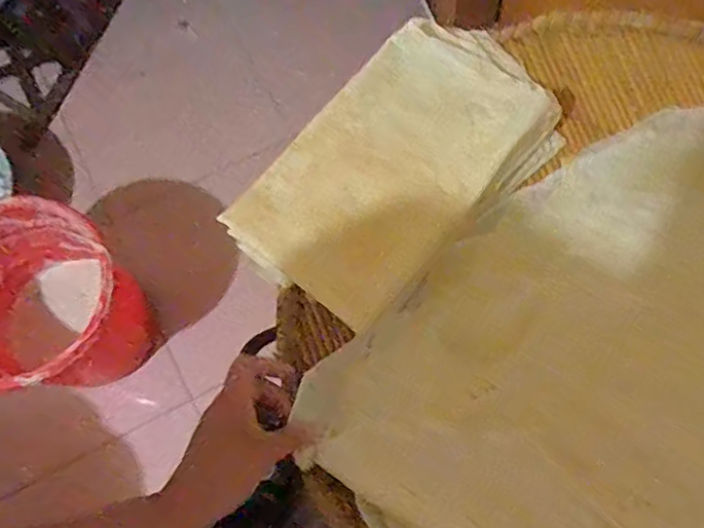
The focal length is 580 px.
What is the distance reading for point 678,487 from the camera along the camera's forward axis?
0.443 meters

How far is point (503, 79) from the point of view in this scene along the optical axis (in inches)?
22.02

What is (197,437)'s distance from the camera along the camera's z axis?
0.459m

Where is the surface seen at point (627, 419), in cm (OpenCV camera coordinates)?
(24.1, 13.6, 46.7)

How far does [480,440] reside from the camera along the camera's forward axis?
0.486 meters

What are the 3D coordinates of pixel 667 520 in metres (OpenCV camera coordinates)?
(0.265, 0.215, 0.436)

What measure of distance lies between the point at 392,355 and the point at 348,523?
14.7 cm

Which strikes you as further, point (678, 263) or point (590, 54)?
point (590, 54)

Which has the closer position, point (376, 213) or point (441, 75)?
point (376, 213)

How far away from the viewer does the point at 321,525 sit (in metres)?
0.475

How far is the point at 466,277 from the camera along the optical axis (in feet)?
1.679

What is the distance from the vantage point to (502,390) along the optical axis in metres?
0.491

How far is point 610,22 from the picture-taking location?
585 millimetres

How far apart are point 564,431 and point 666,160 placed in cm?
27.5

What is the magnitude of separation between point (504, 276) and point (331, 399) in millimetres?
187

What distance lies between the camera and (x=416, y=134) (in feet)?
1.809

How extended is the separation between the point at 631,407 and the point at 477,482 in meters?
0.152

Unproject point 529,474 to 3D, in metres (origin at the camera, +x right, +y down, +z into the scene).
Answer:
(0.154, 0.183, 0.472)

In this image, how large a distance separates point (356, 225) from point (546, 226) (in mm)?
174

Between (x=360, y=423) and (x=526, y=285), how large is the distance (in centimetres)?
19.2
